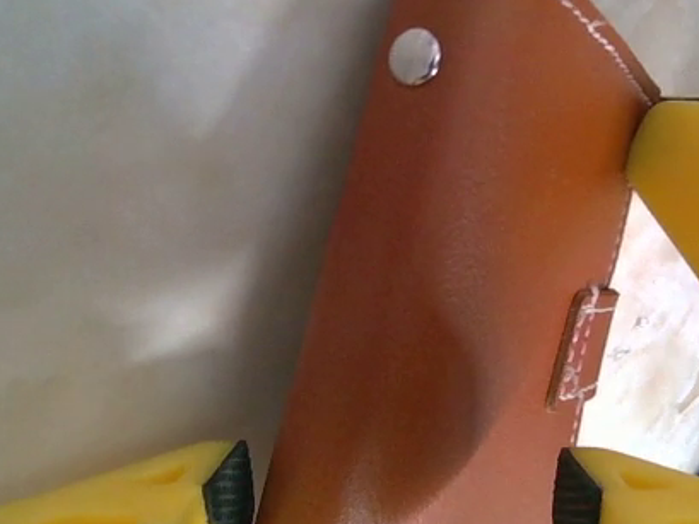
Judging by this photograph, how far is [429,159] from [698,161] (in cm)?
5.1

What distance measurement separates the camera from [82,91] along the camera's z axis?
70 millimetres

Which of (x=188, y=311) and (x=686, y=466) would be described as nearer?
(x=188, y=311)

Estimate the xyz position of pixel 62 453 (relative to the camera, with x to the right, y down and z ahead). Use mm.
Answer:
(-36, 24, 87)

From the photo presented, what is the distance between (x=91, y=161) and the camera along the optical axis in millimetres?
74

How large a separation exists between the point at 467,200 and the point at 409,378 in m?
0.02

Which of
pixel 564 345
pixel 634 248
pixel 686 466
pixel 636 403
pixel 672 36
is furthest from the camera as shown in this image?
pixel 686 466

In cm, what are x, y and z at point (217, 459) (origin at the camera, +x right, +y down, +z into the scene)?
(-1.6, 2.4, 8.4)

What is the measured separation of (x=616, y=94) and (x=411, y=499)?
0.229 ft

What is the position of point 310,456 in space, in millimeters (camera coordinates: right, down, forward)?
(-5, 24, 86)

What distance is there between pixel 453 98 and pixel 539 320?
0.141ft

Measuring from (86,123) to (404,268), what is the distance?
0.129 feet

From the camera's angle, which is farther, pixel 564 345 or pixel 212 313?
pixel 564 345

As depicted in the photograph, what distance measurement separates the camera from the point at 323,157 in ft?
0.31

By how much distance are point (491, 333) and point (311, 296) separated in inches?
1.08

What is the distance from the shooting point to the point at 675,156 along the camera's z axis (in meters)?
0.11

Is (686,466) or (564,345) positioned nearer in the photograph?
(564,345)

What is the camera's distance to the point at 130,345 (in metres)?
0.09

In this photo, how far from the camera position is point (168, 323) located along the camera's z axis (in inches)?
3.51

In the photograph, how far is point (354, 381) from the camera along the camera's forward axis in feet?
0.28

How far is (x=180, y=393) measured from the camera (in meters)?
0.10

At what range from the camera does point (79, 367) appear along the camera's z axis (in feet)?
0.28

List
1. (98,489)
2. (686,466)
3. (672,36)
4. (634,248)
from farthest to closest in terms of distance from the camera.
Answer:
(686,466) → (634,248) → (672,36) → (98,489)
